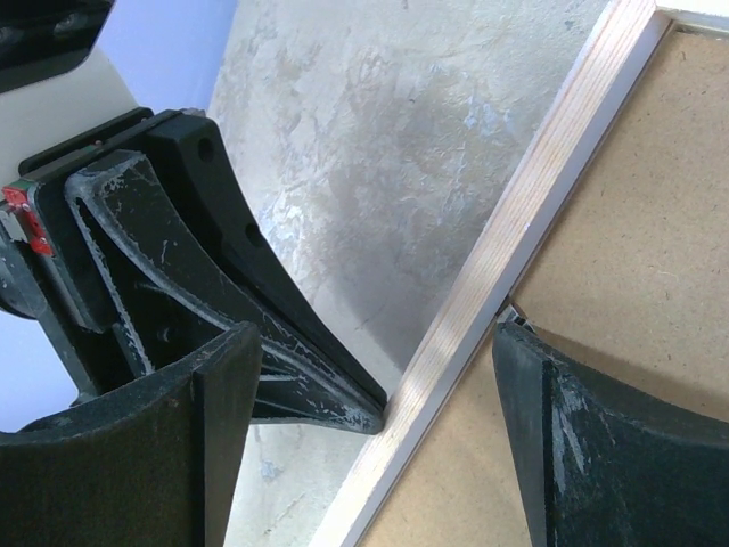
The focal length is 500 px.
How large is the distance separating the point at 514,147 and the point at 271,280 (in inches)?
3.76

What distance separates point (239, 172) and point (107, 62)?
0.784 feet

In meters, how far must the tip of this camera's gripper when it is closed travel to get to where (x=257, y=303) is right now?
0.042

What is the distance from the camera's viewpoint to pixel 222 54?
1.676ft

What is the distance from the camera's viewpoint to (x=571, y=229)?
0.137 m

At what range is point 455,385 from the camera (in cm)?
16.5

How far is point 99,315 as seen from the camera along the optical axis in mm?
149

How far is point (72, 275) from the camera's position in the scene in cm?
13.8

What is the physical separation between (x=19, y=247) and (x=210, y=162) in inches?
2.27

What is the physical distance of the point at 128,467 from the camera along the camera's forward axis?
0.073 meters

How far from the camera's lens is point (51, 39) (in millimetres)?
129

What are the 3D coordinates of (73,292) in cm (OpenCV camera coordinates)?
(-8.2, 0.5, 14.1)

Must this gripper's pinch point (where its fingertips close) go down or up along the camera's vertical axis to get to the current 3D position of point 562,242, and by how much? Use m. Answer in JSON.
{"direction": "up", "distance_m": 0.027}

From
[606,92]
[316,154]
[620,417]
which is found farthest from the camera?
[316,154]

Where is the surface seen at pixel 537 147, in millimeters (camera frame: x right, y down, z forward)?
(49, -36, 140)

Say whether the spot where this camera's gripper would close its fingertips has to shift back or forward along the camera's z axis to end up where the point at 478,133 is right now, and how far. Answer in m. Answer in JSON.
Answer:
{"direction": "forward", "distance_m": 0.036}

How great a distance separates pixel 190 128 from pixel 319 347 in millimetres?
81

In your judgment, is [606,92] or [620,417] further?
[606,92]

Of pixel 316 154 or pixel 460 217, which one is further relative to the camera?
pixel 316 154

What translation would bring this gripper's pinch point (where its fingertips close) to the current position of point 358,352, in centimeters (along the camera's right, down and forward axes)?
(-0.7, 1.9, 8.2)

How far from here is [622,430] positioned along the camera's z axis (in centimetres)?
7.0

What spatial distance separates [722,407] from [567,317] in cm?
4.2

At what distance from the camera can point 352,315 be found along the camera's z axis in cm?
24.0

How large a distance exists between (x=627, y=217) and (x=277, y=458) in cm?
23.3

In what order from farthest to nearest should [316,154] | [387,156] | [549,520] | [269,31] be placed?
[269,31], [316,154], [387,156], [549,520]

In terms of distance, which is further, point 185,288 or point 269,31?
point 269,31

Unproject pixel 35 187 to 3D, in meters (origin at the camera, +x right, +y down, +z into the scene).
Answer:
(-0.081, -0.021, 0.124)
